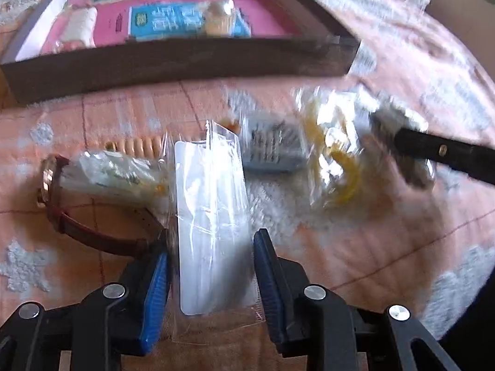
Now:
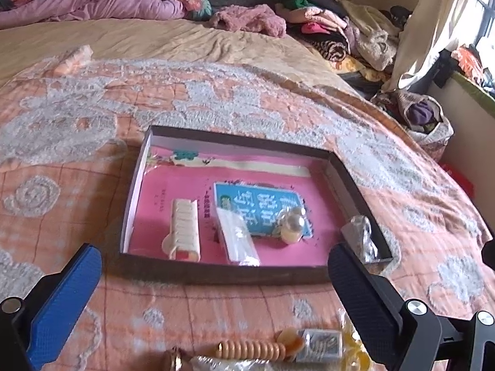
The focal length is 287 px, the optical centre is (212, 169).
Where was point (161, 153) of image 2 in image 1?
[78, 2]
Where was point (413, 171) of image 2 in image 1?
[381, 3]
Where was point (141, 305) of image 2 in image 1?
[29, 124]
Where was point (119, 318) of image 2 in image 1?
[3, 143]
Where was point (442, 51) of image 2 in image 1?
out of view
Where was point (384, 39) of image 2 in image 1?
out of view
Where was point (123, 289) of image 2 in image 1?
[14, 115]
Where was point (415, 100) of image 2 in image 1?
out of view
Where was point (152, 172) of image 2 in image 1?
[65, 16]
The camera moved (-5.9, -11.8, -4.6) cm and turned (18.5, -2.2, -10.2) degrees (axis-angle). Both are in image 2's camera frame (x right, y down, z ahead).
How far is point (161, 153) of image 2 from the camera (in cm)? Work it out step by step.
Same point in image 1: (78, 2)
Lens distortion: too large to triangulate
Estimated depth ≈ 41.5 cm
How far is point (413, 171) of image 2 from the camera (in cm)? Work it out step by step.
Same point in image 1: (381, 3)
Lens distortion: too large to triangulate
Estimated depth ≈ 51.4 cm
